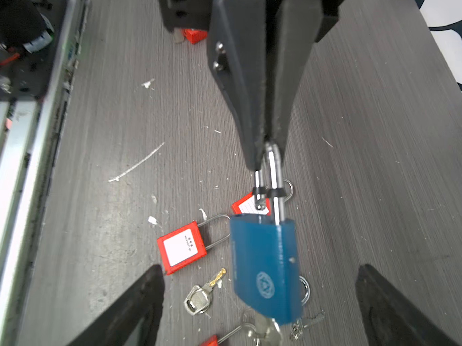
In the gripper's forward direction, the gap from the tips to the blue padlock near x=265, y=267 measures 0.6 centimeters.
